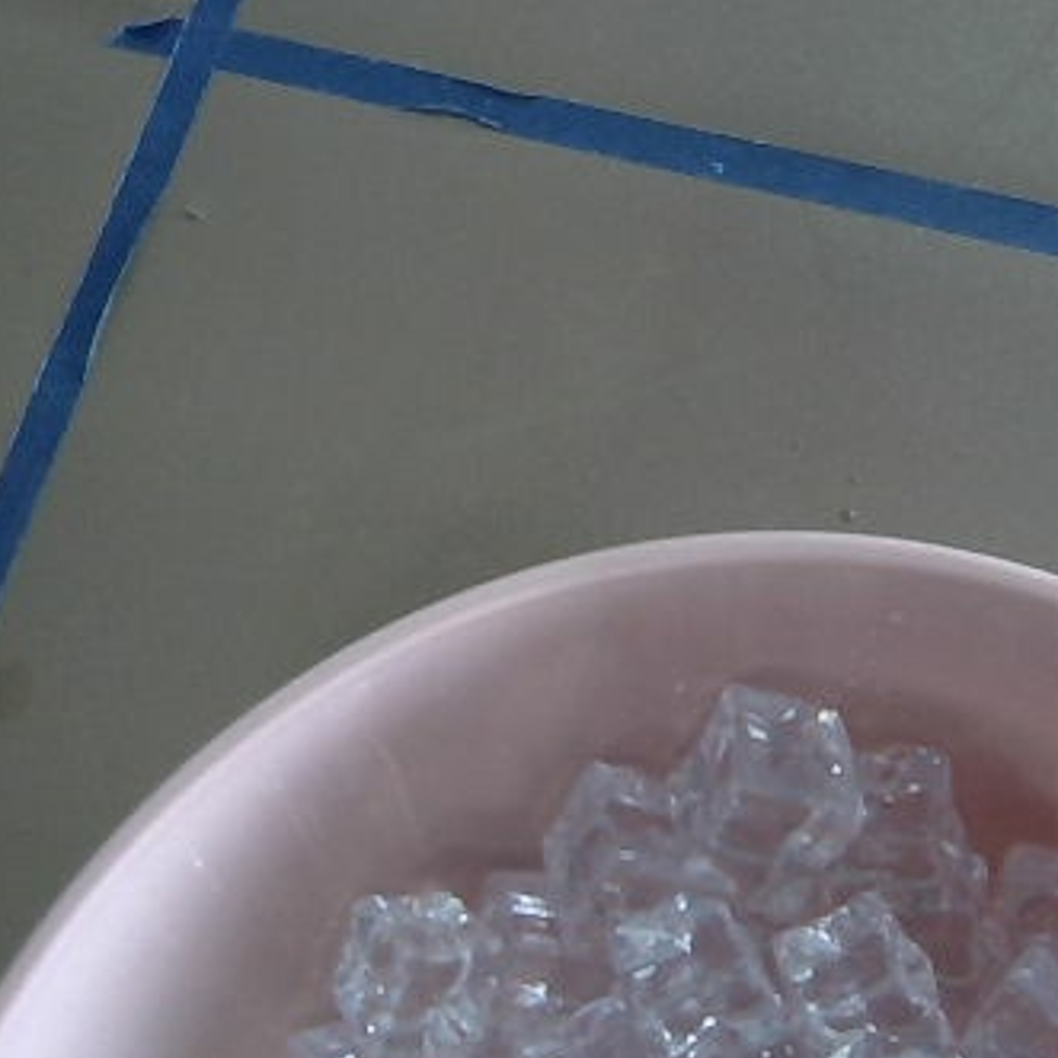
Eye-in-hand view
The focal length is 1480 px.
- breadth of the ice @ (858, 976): 2.0 centimetres.
